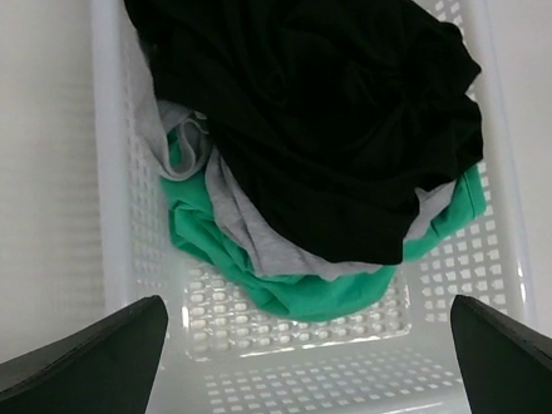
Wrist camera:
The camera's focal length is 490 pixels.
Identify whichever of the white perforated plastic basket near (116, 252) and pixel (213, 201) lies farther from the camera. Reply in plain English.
That would be pixel (213, 201).

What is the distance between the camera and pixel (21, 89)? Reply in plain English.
Close to 37.6 cm.

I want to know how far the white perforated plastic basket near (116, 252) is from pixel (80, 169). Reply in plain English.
About 13.3 cm, straight-line.

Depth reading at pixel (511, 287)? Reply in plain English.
31.7 cm.

